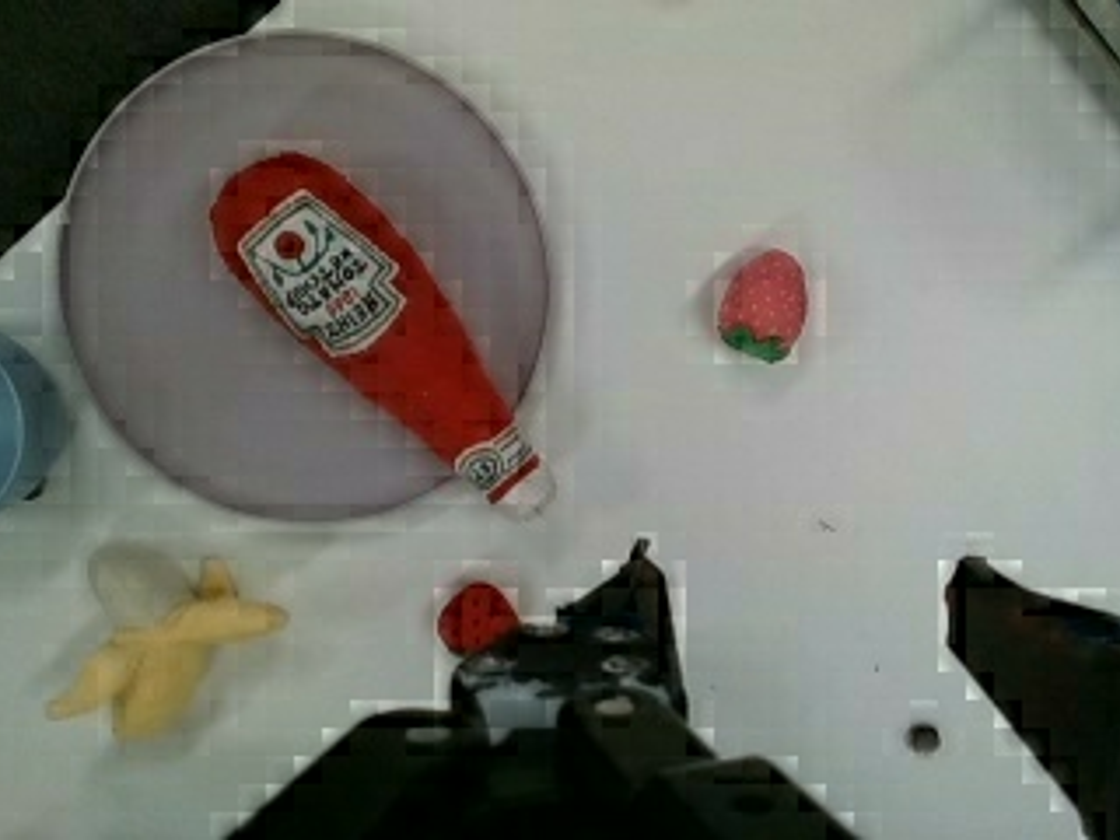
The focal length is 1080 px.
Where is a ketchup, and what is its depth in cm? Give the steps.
Pixel: (379, 344)
Endpoints: (239, 174), (534, 469)
Apparent size = √((534 − 239)² + (469 − 174)²) = 417 px
Actual size ≈ 19.1 cm
Distance = focal length × actual size ÷ apparent size = 1080 × 19.1 ÷ 417 = 49.5 cm
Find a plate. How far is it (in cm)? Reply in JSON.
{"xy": [162, 404], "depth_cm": 53.3}
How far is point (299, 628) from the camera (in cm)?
55.0
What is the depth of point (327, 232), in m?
0.484
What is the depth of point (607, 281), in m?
0.547
